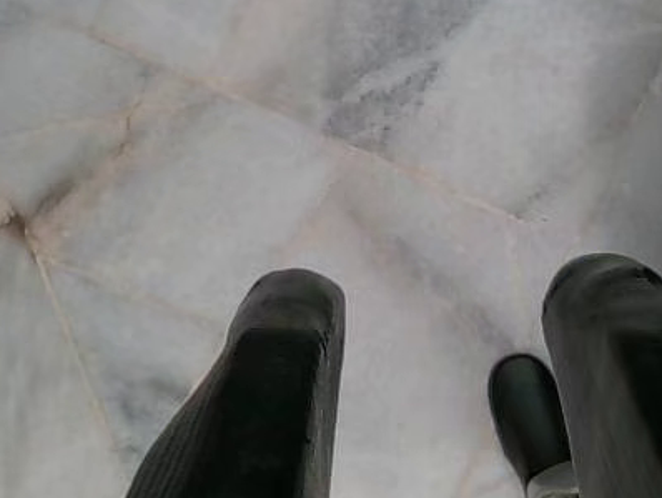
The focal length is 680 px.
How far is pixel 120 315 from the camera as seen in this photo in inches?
28.54

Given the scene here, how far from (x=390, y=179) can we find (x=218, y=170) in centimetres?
17.9

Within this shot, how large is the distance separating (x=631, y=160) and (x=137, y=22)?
0.54 meters

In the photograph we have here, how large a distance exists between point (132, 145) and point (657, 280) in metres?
0.70

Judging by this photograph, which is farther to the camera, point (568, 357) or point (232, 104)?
point (232, 104)

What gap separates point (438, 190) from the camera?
0.67 m

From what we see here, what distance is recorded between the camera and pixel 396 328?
0.67 metres

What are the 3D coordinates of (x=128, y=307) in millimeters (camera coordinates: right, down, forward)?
(-208, 61, 724)

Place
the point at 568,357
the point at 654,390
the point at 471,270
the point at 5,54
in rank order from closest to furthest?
the point at 654,390
the point at 568,357
the point at 471,270
the point at 5,54

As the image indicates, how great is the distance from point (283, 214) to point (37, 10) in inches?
13.98

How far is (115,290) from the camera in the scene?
728mm

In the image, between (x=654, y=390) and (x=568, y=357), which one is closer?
(x=654, y=390)

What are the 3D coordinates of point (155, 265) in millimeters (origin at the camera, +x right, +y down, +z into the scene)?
(-181, 18, 721)

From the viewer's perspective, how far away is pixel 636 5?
65.5 cm

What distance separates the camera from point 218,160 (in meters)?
0.72

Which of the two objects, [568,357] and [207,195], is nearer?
[568,357]

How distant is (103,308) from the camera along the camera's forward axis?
729mm

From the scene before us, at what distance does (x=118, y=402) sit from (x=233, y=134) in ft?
0.99

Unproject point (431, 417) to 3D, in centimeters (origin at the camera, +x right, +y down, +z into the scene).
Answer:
(10.0, 16.7, 65.6)

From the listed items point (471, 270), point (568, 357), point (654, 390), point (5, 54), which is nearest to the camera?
point (654, 390)

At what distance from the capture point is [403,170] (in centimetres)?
68.2

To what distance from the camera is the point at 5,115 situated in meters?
0.76

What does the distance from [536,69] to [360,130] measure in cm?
19.0
